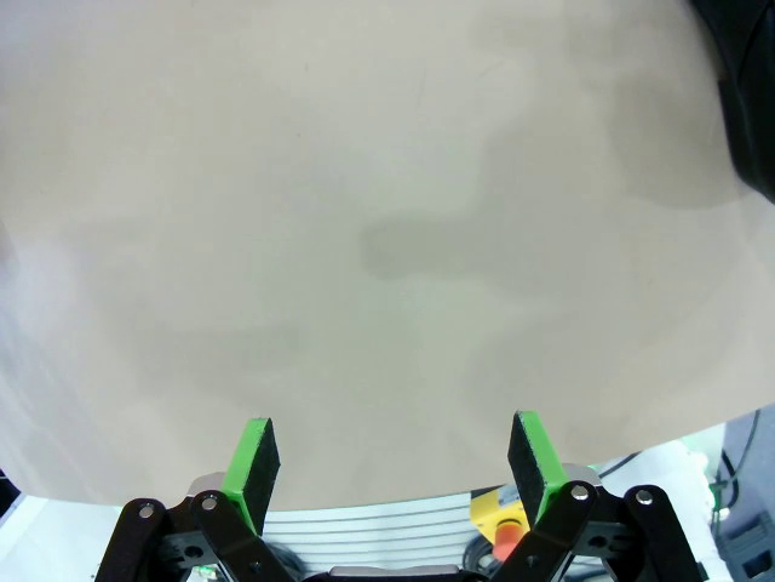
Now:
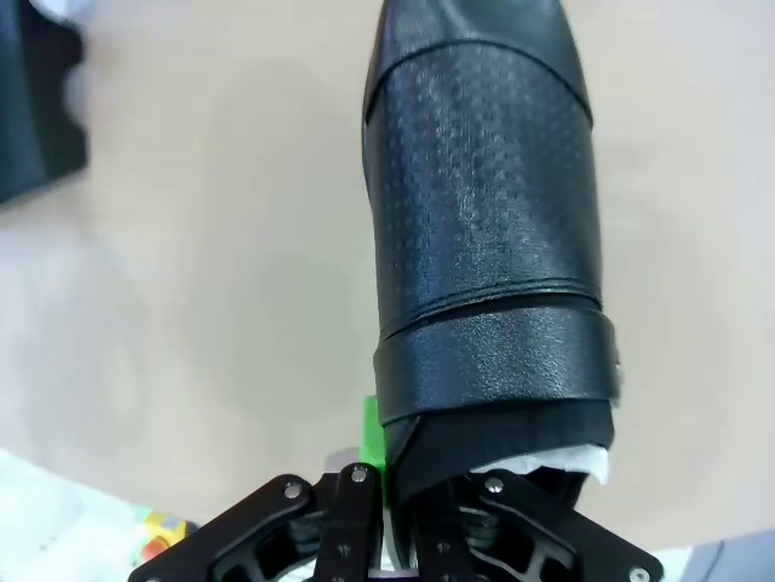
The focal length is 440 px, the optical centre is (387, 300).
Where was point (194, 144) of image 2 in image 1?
[65, 141]
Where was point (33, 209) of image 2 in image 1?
out of view
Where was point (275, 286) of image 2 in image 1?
[178, 254]
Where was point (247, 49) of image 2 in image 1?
[84, 28]
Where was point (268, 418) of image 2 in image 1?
[221, 391]
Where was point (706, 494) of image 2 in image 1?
[725, 365]
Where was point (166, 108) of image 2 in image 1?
[34, 117]
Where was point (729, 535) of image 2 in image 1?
[762, 406]
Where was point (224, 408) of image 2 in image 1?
[179, 392]
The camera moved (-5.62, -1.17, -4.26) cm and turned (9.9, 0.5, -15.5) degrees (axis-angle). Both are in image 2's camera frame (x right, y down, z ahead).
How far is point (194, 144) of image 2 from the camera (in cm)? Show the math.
Match in image 1: (65, 141)
Lens distortion: too large to triangulate
Depth by eye: about 32.2 cm
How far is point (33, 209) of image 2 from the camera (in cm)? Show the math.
Match in image 1: out of view, so can't triangulate
Depth by eye: about 38.6 cm
